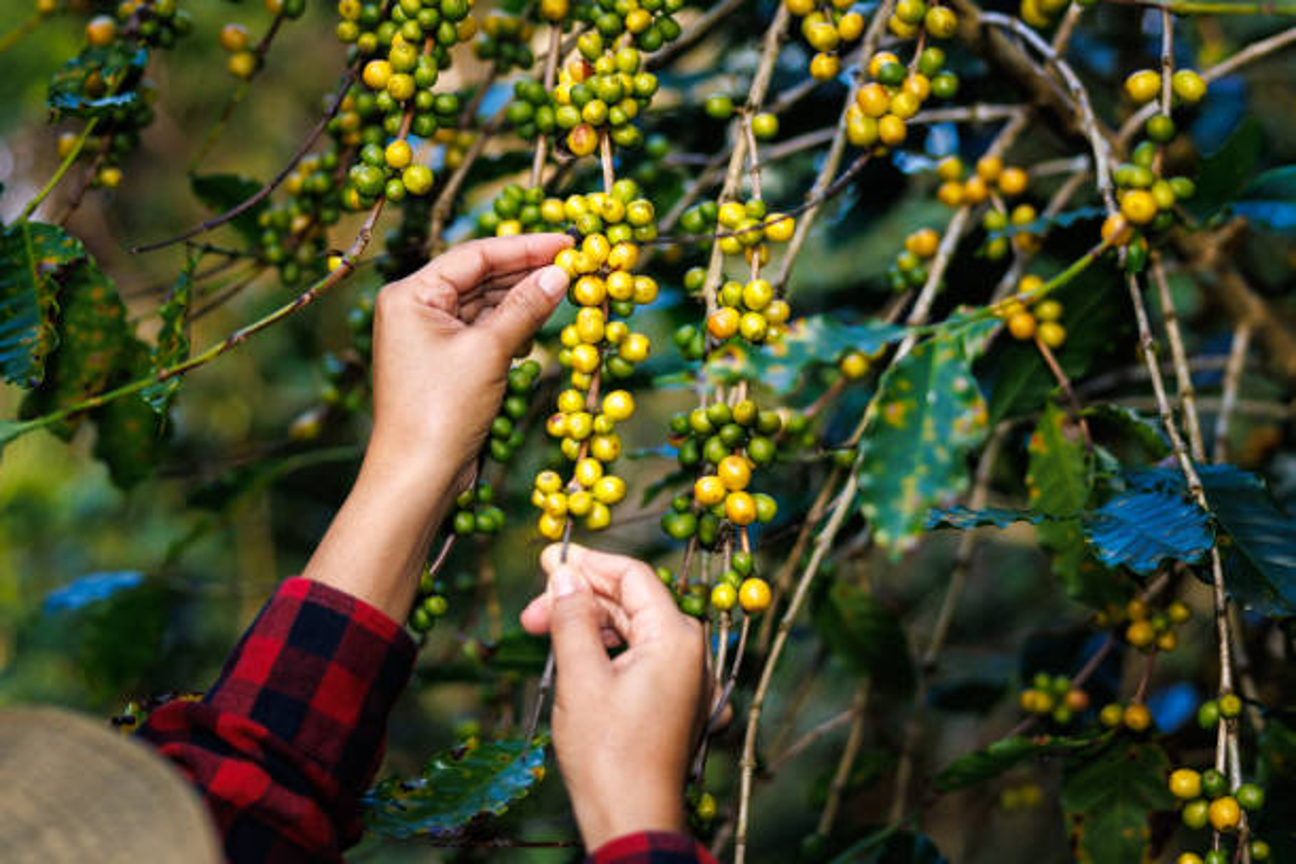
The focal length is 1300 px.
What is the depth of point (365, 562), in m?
0.724
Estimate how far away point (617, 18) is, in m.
0.725
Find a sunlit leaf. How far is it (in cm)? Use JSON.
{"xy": [920, 439], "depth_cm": 57.7}
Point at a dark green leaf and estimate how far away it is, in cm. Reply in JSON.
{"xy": [96, 373], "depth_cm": 82.6}
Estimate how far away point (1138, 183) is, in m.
0.728
